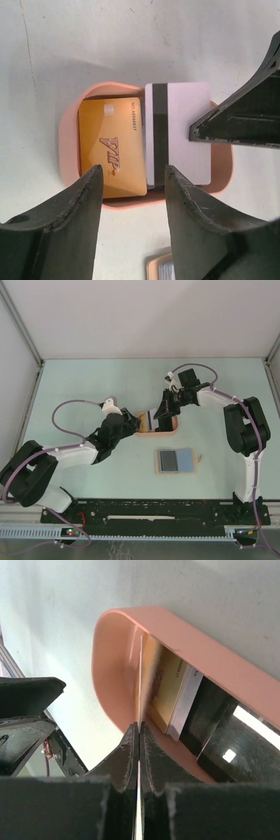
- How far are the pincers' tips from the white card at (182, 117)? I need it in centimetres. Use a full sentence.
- The white card at (182, 117) lies roughly 8.1 cm from the fingertips.
